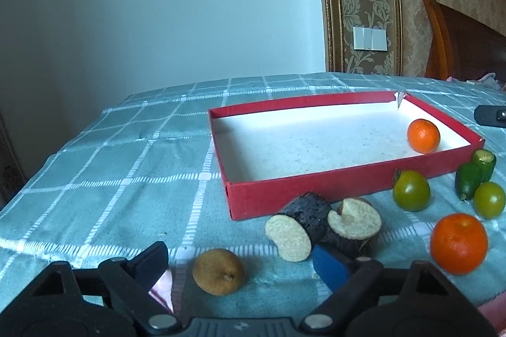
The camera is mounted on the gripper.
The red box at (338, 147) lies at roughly 0.279 m from the camera.
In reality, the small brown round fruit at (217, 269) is 0.028 m wide.
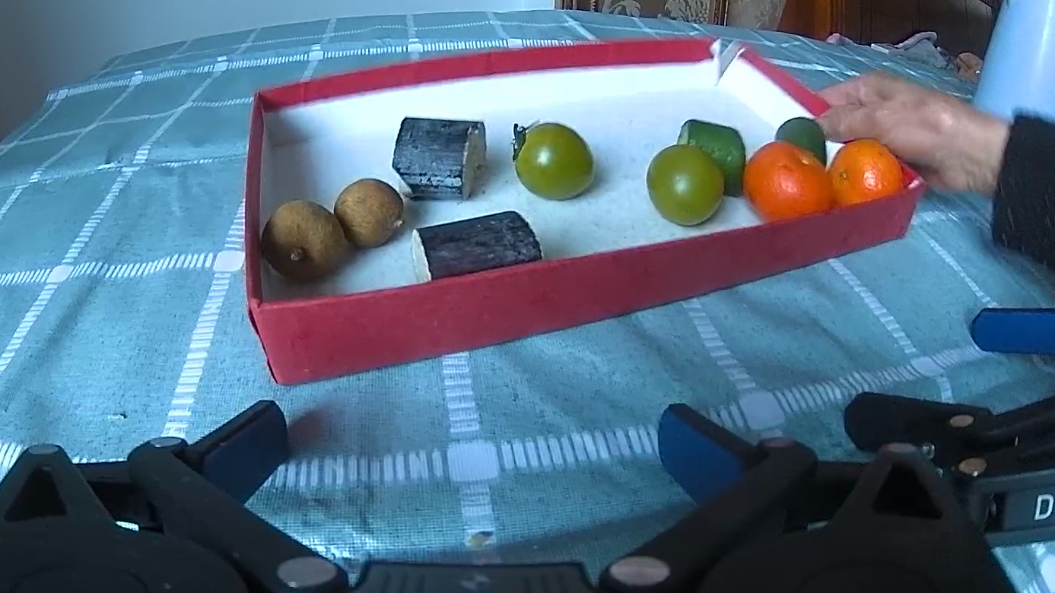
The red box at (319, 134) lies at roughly 0.292 m from the camera.
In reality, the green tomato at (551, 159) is 0.033 m wide.
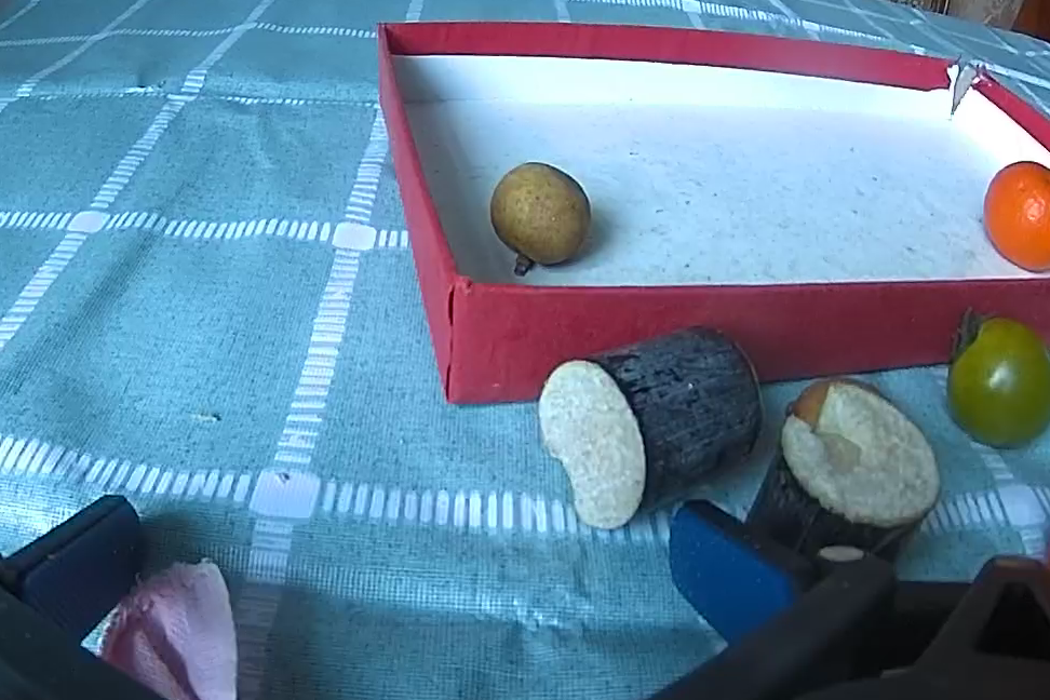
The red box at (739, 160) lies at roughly 0.285 m from the camera.
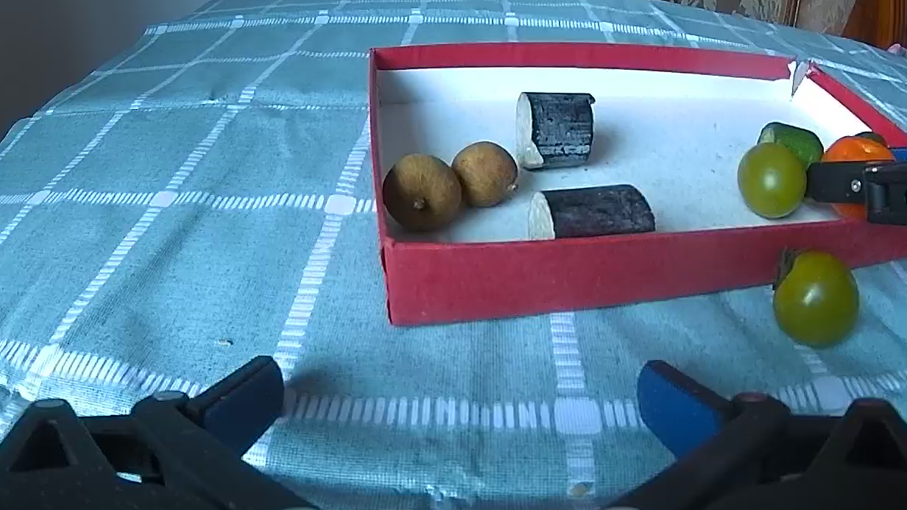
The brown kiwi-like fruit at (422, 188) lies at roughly 0.194 m from the camera.
